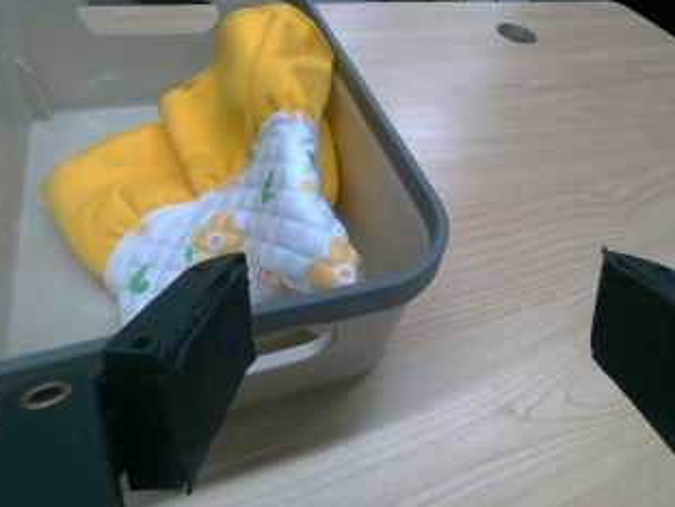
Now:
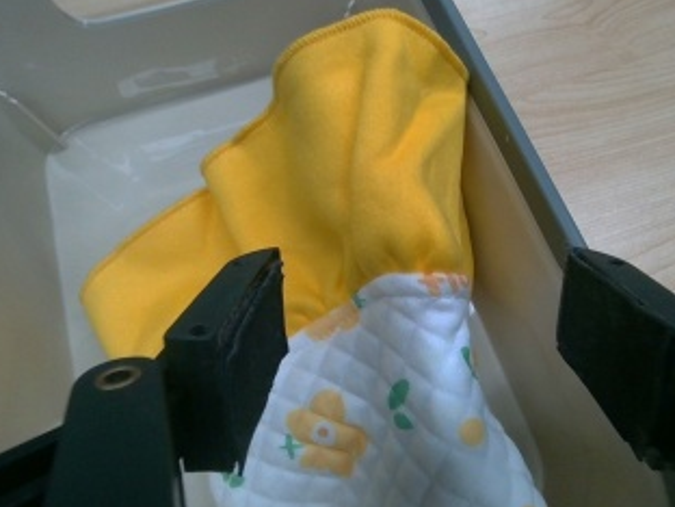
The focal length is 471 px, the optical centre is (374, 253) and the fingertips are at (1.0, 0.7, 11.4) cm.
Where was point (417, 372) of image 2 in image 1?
[279, 161]
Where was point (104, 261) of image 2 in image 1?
[69, 160]
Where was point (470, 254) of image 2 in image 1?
[336, 179]
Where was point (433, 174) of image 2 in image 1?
[303, 77]
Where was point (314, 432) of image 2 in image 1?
[208, 240]
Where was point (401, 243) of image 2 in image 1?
[277, 94]
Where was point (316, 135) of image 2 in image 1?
[237, 57]
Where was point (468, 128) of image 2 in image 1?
[335, 89]
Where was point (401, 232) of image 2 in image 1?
[278, 89]
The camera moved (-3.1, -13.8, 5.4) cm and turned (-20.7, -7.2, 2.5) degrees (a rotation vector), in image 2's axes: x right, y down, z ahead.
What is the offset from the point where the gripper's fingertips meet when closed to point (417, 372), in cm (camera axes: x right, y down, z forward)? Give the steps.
Match in image 1: (279, 161)
Lens distortion: small
Corrected for the turn = (279, 161) rotated by (20.7, 7.2, -2.5) degrees = (322, -31)
Shift in y = -31 - 372 = -403 px
Pixels from centre = -31 - 253 = -284 px
Depth = (focal length · move down - pixels from centre · move ahead) / shift = (471 · (-13.8) - (-284) · 5.4) / (-403) = (-6499.8 - (-1533.6)) / (-403) = -4966.2 / (-403) = 12.3 cm
Right of the camera = (x - centre x) · depth / focal length = (417 - 374) · 12.3 / 471 = 1.1 cm
Down from the camera = (y - centre y) · depth / focal length = (372 - 253) · 12.3 / 471 = 3.1 cm
From the fingertips = (right, down, depth) - fingertips = (1.1, 3.1, 12.3) - (1.0, 0.7, 11.4) = (0.1, 2.4, 0.9) cm
Is that point where the fingertips would close? no
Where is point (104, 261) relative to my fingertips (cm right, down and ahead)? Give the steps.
Match in image 1: (69, 160)
Lens distortion: small
Corrected for the turn = (69, 160) rotated by (20.7, 7.2, -2.5) degrees = (104, -10)
Shift in y = -10 - 261 = -271 px
Pixels from centre = -10 - 253 = -263 px
Depth = (focal length · move down - pixels from centre · move ahead) / shift = (471 · (-13.8) - (-263) · 5.4) / (-271) = (-6499.8 - (-1420.2)) / (-271) = -5079.6 / (-271) = 18.7 cm
Right of the camera = (x - centre x) · depth / focal length = (104 - 374) · 18.7 / 471 = -10.7 cm
Down from the camera = (y - centre y) · depth / focal length = (261 - 253) · 18.7 / 471 = 0.3 cm
From the fingertips = (right, down, depth) - fingertips = (-10.7, 0.3, 18.7) - (1.0, 0.7, 11.4) = (-11.7, -0.4, 7.3) cm
Is that point where the fingertips would close? no
